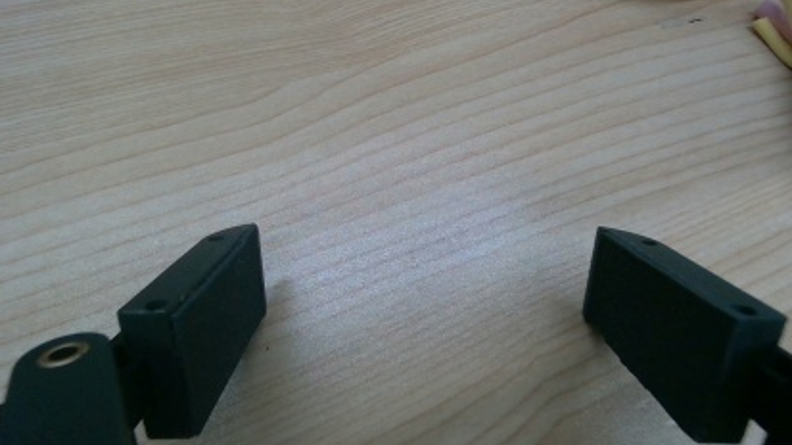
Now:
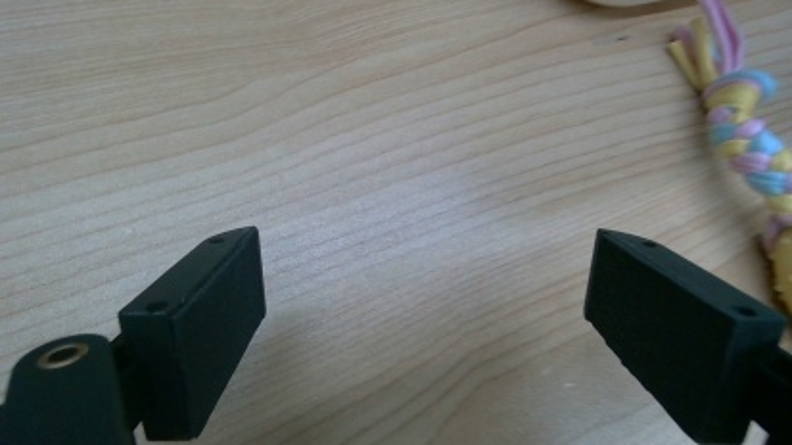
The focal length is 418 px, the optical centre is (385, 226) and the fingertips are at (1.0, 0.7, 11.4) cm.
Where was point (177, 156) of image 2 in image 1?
[209, 162]
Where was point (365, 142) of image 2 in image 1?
[410, 142]
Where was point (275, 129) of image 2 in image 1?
[312, 131]
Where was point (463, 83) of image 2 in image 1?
[517, 75]
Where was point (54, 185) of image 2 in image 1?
[83, 195]
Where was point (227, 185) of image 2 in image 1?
[261, 191]
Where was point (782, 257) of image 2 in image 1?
out of view
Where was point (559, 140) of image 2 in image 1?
[632, 133]
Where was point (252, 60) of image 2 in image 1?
[287, 61]
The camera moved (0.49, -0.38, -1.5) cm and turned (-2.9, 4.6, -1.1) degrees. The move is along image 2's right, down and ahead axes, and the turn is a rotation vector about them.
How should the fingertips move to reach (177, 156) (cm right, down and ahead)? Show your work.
Same point in image 1: (209, 162)
Lens distortion: small
Corrected for the turn = (209, 162) rotated by (2.9, -4.6, 1.1) degrees = (168, 133)
Disparity in y = 133 - 156 = -23 px
Pixels from centre = 133 - 226 = -93 px
Depth = (focal length * move down - pixels from centre * move ahead) / disparity = (418 * (-0.38) - (-93) * (-1.5)) / (-23) = (-158.84 - 139.5) / (-23) = -298.34 / (-23) = 13.0 cm
Right of the camera = (x - centre x) * depth / focal length = (177 - 385) * 13.0 / 418 = -6.5 cm
Down from the camera = (y - centre y) * depth / focal length = (156 - 226) * 13.0 / 418 = -2.2 cm
Offset = (right, down, depth) - fingertips = (-6.5, -2.2, 13.0) - (1.0, 0.7, 11.4) = (-7.5, -2.9, 1.6) cm
Between the fingers? no
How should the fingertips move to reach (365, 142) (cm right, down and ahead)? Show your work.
Same point in image 1: (410, 142)
Lens distortion: small
Corrected for the turn = (410, 142) rotated by (2.9, -4.6, 1.1) degrees = (378, 120)
Disparity in y = 120 - 142 = -22 px
Pixels from centre = 120 - 226 = -106 px
Depth = (focal length * move down - pixels from centre * move ahead) / disparity = (418 * (-0.38) - (-106) * (-1.5)) / (-22) = (-158.84 - 159) / (-22) = -317.84 / (-22) = 14.4 cm
Right of the camera = (x - centre x) * depth / focal length = (365 - 385) * 14.4 / 418 = -0.7 cm
Down from the camera = (y - centre y) * depth / focal length = (142 - 226) * 14.4 / 418 = -2.9 cm
Offset = (right, down, depth) - fingertips = (-0.7, -2.9, 14.4) - (1.0, 0.7, 11.4) = (-1.7, -3.6, 3.0) cm
Between the fingers? no
